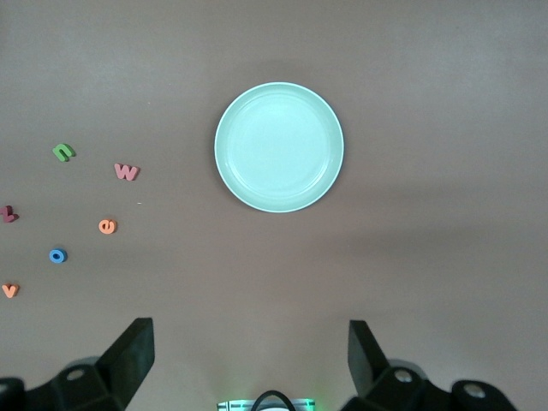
In this picture, how far from the camera is point (379, 145) in centimetres? Just the number.
53.4

Please give distance of point (211, 276) from point (216, 226). Give it in centimetres. Just the number.
9.6

In the actual world, point (12, 231) is how far from point (275, 323) in centimetres? Just the number.
48.6

How far away from the viewer does point (12, 231) sit in centimetres? Just the number.
56.2

What's the length of the vector from point (471, 48) to point (379, 145) in centimetres? Just the number.
19.5

Guess how far point (275, 323) is from the lens. Give it in centimetres. Just the number.
61.8

